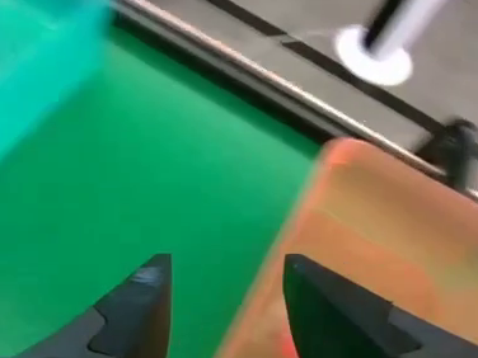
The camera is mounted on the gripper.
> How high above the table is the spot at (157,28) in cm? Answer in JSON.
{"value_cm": 1.6}
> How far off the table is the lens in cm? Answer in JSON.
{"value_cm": 24.3}
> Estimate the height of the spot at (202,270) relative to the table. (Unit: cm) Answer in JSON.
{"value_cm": 0.0}
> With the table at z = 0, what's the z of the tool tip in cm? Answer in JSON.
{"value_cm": 14.0}
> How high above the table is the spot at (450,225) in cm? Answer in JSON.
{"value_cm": 4.4}
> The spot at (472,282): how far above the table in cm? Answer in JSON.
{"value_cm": 2.5}
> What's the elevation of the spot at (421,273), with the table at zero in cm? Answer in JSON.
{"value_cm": 0.0}
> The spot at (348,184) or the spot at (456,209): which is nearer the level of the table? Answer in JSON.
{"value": "spot at (348,184)"}
